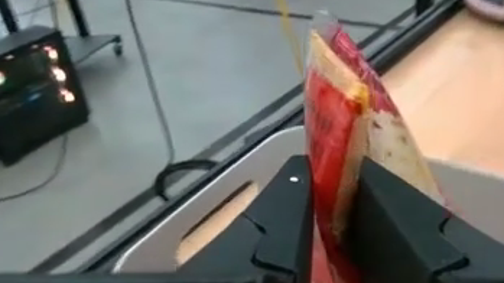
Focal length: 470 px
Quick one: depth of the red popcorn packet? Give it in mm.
101
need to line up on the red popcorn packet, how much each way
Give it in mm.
right: 5 / up: 14
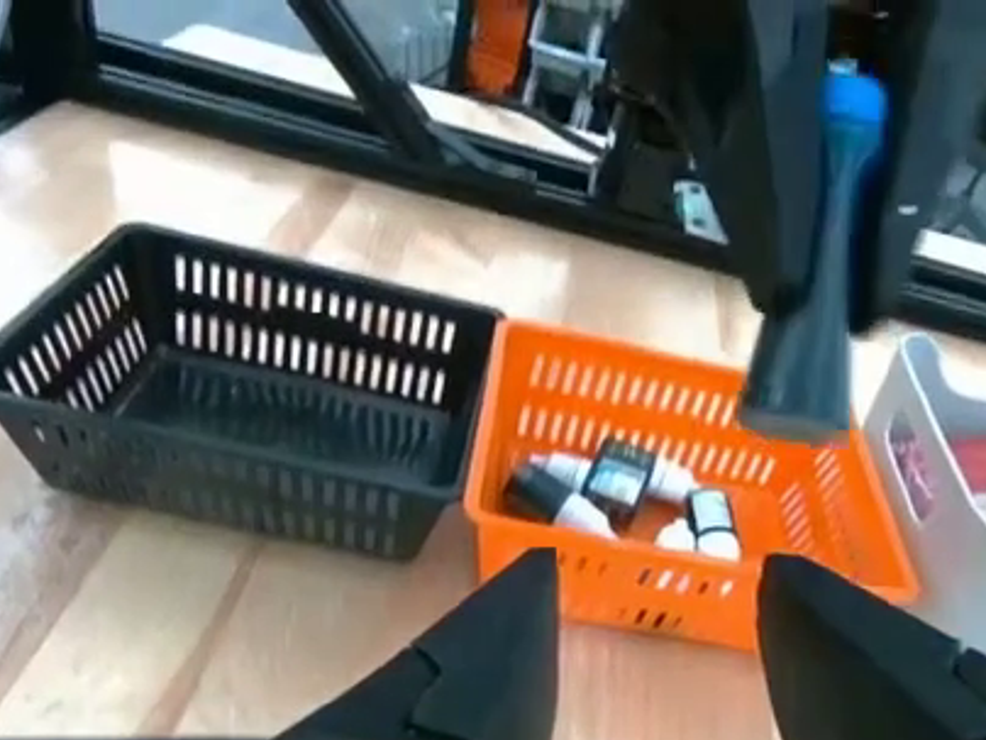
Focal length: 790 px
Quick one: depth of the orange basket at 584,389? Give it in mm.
331
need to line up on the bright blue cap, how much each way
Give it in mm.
right: 36 / up: 65
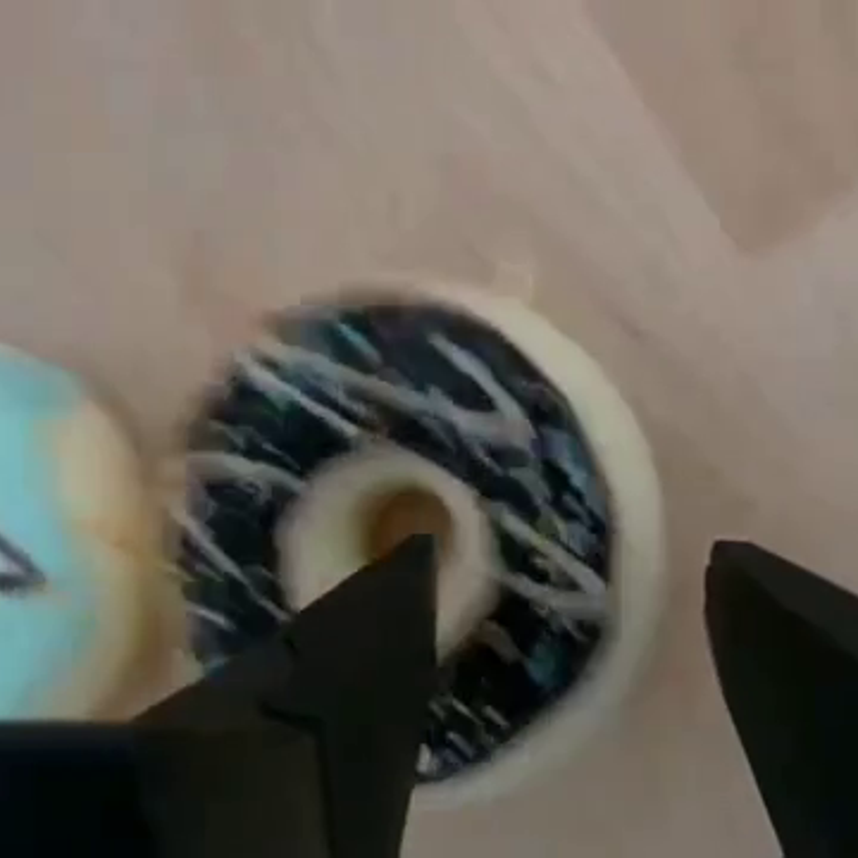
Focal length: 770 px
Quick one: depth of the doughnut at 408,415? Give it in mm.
114
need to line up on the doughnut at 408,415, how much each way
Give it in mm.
left: 23 / up: 18
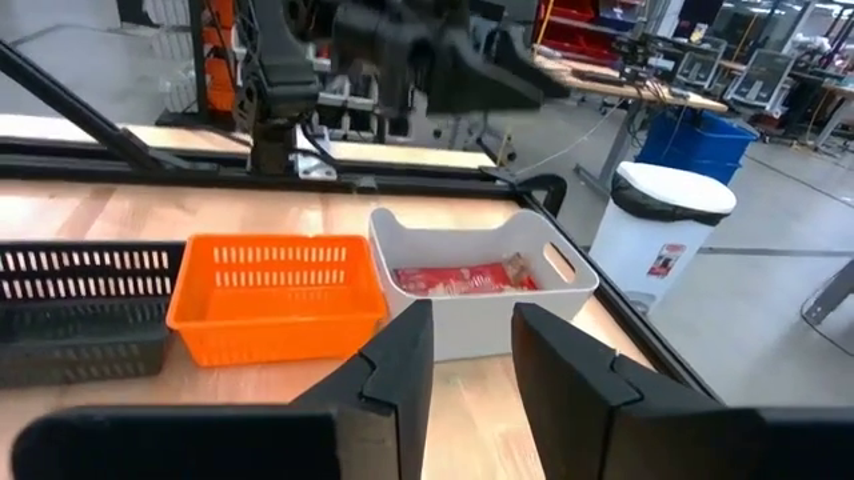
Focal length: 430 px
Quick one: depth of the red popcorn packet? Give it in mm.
477
